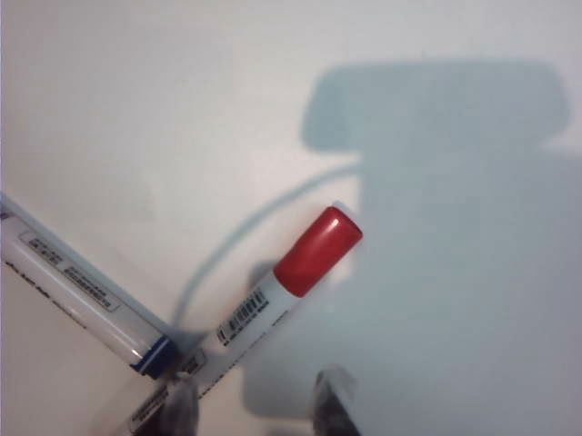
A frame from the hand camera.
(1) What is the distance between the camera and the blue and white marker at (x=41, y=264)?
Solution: 15.3 cm
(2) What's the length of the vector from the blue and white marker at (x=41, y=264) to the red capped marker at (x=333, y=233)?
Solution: 10.8 cm
